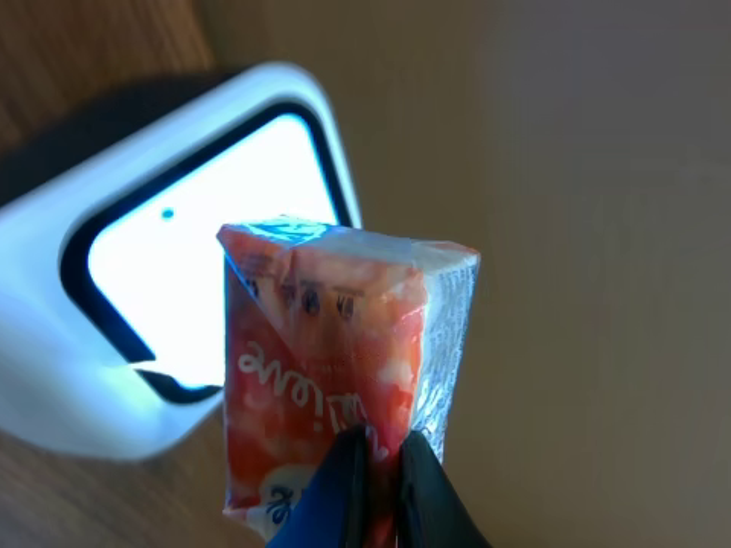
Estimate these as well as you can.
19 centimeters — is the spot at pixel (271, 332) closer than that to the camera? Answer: yep
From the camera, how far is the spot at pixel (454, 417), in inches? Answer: Looks like 14.1 inches.
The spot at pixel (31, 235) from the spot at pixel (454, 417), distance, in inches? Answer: 12.1 inches or so.
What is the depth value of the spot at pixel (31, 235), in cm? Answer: 10.8 centimeters or so.
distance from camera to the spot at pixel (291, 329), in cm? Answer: It's about 9.5 centimeters away.
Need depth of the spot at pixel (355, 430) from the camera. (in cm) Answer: Roughly 9.0 centimeters.
